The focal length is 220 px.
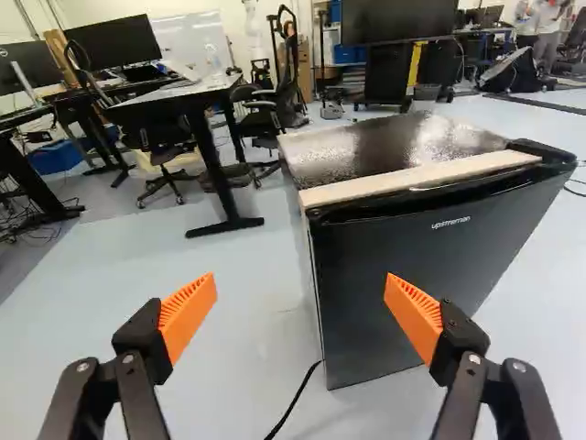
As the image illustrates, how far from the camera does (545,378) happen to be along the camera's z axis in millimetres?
724

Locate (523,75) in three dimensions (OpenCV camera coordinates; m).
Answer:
(4.092, -2.853, 3.854)

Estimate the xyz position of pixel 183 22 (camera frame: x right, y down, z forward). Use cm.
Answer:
(-169.5, -296.8, 303.5)

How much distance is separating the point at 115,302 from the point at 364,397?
4.135ft

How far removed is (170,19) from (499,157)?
4.43 meters

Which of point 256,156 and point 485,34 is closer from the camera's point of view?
point 256,156

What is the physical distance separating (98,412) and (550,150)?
2.068 feet

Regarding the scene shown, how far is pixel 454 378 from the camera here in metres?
0.10

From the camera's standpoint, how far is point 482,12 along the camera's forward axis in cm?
438.1

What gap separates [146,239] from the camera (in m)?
1.52

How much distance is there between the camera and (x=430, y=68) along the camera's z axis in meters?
3.44

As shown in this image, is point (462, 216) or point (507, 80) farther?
point (507, 80)

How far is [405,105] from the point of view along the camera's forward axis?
3.62 m

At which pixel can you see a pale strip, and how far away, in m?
(420,180), 0.351 m

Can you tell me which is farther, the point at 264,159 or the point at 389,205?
the point at 264,159

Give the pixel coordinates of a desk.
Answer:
[174,97]

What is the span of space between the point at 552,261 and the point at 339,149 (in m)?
1.42

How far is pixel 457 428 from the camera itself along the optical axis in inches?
3.01

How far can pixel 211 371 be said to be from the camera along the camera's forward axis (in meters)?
0.83
